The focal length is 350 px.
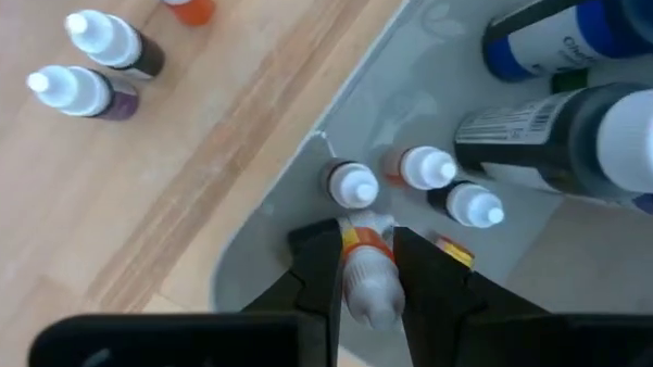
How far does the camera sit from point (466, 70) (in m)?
0.170

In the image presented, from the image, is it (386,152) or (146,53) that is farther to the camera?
(386,152)

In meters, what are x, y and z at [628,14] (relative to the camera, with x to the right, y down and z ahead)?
(0.085, -0.047, 0.096)

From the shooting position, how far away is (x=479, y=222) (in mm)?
132

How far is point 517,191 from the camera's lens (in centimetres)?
17.9

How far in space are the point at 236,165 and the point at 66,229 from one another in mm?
82

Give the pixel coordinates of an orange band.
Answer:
[366,240]

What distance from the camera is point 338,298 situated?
0.239 feet

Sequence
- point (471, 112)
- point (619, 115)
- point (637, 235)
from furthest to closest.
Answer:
point (471, 112), point (637, 235), point (619, 115)

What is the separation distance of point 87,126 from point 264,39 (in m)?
0.089

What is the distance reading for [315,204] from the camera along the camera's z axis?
173 millimetres

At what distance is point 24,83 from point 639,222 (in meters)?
0.266

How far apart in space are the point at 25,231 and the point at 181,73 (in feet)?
0.331

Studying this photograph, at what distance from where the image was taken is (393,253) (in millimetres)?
96

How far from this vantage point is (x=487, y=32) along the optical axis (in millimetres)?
165

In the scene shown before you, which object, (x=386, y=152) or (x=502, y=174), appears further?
(x=386, y=152)

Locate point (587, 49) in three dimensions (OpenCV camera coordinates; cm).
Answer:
(8.7, -4.5, 11.5)

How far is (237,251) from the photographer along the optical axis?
0.172 m
